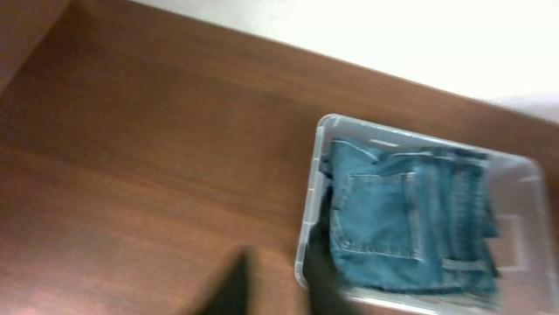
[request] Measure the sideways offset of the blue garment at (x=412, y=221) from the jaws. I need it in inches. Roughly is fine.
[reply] right by 8
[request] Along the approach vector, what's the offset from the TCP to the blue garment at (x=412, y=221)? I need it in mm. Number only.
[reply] 293
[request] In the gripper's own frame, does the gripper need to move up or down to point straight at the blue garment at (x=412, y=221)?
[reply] down
